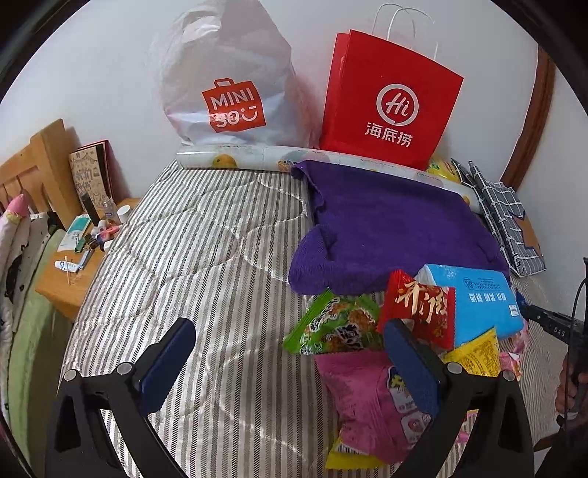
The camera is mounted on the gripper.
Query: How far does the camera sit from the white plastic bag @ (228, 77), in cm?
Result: 24.4 centimeters
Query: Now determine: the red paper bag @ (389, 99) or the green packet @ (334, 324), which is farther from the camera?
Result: The red paper bag
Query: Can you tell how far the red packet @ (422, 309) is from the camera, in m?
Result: 0.138 meters
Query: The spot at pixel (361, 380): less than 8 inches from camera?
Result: Yes
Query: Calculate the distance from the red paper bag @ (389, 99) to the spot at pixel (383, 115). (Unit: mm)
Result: 34 millimeters
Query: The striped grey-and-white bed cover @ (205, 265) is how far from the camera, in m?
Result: 0.227 meters
